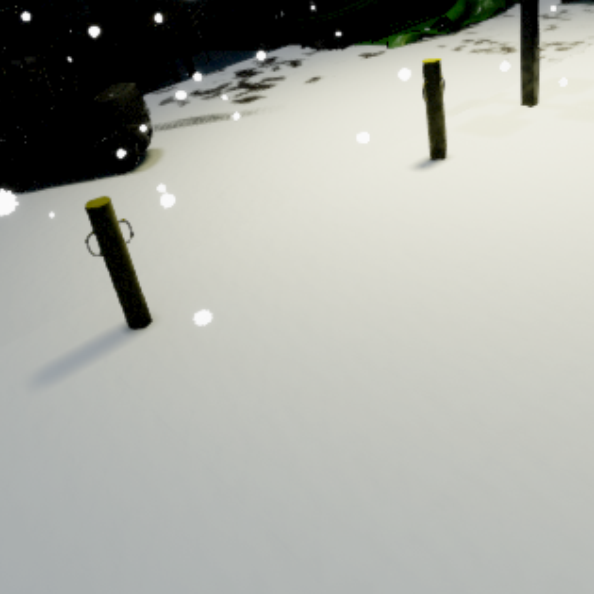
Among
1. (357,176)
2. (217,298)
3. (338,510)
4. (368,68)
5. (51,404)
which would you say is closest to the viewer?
(338,510)

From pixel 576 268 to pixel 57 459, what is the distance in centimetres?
401

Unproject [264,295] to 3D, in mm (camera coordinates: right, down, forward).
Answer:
(-281, -48, 5258)

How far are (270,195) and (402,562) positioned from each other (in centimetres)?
511

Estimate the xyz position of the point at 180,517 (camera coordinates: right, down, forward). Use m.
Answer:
(-0.65, 1.19, 3.51)

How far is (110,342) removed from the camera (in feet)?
16.7

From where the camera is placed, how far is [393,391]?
158 inches

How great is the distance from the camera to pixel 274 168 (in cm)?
817

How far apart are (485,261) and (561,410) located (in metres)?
1.72

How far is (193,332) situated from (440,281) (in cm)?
205

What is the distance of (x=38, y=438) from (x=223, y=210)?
3.76 metres

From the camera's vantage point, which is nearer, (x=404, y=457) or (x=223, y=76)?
(x=404, y=457)

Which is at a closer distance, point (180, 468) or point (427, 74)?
point (180, 468)

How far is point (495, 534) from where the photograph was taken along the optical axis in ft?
10.2

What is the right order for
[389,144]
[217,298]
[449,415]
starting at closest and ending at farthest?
[449,415] < [217,298] < [389,144]

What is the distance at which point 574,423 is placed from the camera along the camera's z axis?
355cm

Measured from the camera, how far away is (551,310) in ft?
14.4

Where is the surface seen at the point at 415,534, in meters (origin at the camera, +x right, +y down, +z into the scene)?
(0.58, 1.15, 3.18)

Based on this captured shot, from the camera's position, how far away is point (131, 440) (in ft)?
13.4

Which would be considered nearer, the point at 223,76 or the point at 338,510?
the point at 338,510

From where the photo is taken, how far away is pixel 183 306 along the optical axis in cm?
533

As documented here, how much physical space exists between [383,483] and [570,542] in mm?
927

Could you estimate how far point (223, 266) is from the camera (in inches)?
229
